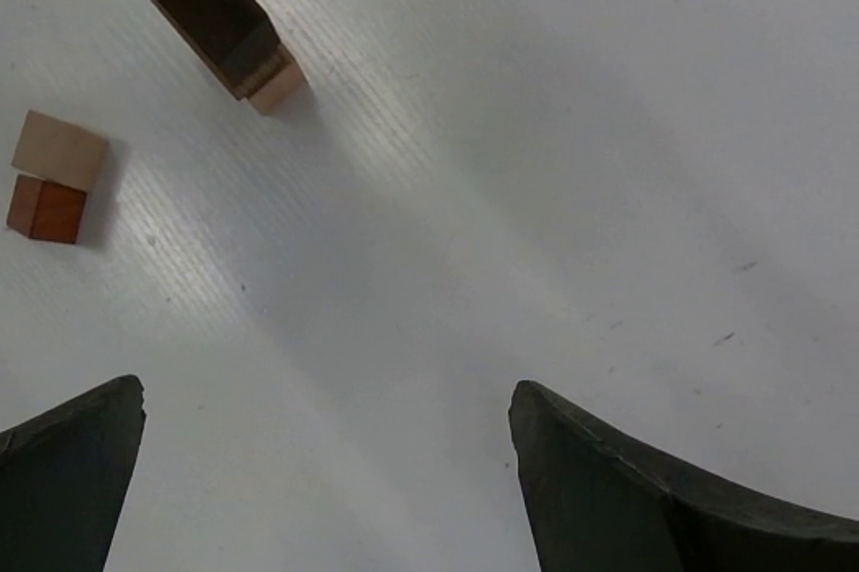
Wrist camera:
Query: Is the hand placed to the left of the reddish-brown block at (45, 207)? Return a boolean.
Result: False
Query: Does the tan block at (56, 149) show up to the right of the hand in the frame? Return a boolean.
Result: False
